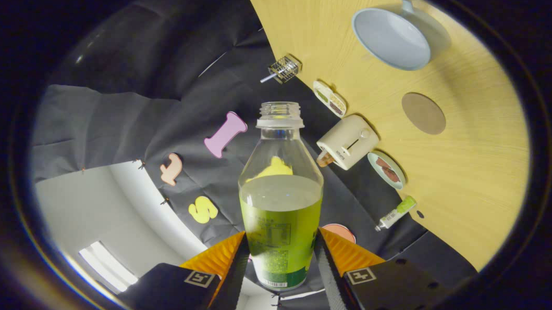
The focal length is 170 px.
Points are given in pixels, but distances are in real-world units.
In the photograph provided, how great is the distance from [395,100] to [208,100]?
909 millimetres

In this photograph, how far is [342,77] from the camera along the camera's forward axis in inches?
18.49

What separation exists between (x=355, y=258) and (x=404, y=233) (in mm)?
999

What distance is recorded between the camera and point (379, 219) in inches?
28.19

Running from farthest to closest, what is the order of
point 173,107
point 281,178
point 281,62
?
point 173,107 → point 281,62 → point 281,178

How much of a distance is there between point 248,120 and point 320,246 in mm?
823

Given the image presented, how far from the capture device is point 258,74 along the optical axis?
0.810 m

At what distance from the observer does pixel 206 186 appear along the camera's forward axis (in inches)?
36.71

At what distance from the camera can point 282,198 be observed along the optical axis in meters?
0.094

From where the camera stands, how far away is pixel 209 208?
93.6 centimetres

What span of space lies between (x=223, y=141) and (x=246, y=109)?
237 mm

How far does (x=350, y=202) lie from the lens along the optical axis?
0.769 metres

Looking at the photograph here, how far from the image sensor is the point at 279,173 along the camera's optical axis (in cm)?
9.9

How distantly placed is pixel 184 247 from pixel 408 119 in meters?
1.724

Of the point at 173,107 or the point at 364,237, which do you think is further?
the point at 173,107

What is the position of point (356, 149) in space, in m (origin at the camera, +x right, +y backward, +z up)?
(0.261, -0.500, 0.023)

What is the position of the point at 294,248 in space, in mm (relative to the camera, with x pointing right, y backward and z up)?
(13, -101, -76)

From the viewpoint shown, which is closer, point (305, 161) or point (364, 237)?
point (305, 161)

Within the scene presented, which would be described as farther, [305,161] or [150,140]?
[150,140]

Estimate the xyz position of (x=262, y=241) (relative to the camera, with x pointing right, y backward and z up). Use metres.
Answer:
(-0.010, -0.101, -0.068)

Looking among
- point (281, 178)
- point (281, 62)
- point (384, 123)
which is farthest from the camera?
point (281, 62)

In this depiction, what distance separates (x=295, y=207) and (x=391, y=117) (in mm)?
487

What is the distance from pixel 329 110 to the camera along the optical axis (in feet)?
2.476
